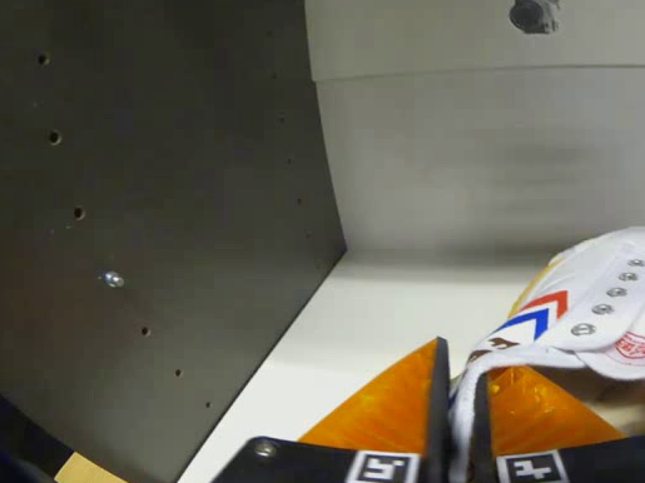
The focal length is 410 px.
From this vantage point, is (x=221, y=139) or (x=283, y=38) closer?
(x=221, y=139)

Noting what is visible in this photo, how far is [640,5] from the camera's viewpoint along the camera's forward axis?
14.9 centimetres

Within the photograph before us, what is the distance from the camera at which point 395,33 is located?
23.2 centimetres

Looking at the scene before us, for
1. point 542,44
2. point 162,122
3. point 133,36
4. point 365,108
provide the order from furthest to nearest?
point 365,108 → point 542,44 → point 162,122 → point 133,36

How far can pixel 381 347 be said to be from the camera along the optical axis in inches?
8.82

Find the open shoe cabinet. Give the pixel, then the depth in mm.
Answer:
[129, 122], 153 mm

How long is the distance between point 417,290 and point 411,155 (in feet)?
0.348

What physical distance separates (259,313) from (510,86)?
0.220m

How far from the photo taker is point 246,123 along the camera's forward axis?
22.1cm

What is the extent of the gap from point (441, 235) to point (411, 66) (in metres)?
0.141

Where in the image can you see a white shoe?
[624,309]

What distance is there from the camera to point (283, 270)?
262mm

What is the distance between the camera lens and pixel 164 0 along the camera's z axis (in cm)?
14.9

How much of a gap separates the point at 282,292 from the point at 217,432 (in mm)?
112

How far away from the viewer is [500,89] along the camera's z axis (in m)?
0.221

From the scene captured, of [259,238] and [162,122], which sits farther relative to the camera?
[259,238]

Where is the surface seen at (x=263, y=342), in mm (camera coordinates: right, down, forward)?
(-39, 69, 240)

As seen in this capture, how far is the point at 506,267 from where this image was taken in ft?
0.867

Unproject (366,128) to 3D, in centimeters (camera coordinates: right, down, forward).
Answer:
(2.8, -9.0, 27.6)
